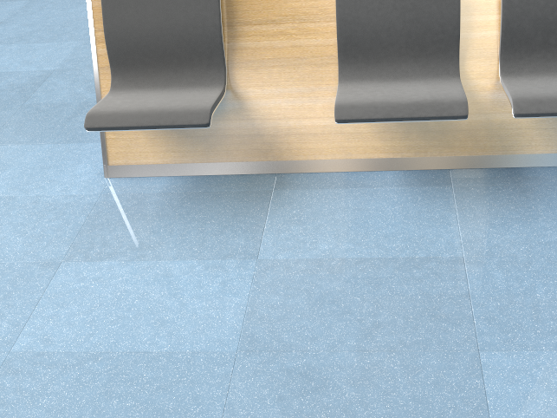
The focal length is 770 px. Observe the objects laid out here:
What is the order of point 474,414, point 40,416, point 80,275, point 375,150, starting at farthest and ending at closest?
point 375,150
point 80,275
point 40,416
point 474,414

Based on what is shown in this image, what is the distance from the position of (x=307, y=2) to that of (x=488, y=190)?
106cm

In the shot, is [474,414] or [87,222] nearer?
[474,414]

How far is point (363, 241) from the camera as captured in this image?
2.83m

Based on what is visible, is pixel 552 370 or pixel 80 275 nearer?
pixel 552 370

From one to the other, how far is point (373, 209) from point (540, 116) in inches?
28.1

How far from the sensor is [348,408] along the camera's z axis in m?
2.14

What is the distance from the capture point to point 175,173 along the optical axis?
339cm

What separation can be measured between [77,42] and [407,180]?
280cm

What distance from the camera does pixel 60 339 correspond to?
251 cm

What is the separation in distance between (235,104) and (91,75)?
1557 millimetres

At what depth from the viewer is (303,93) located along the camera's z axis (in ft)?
10.6

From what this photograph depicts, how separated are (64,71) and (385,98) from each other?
2.43 m

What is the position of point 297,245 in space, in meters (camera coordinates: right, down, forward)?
(0.07, 0.14, 2.84)

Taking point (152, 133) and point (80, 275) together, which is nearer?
point (80, 275)

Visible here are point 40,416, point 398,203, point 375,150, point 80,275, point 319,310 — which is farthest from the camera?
point 375,150

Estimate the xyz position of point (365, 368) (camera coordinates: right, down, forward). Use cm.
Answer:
(26, 47, 226)

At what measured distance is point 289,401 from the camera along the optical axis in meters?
2.18

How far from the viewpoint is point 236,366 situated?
2325mm

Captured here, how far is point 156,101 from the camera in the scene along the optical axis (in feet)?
10.2

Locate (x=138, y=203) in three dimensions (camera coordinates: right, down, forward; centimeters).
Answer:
(-58, -2, 322)

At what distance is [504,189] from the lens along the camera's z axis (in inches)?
120

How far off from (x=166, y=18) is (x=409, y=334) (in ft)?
5.46
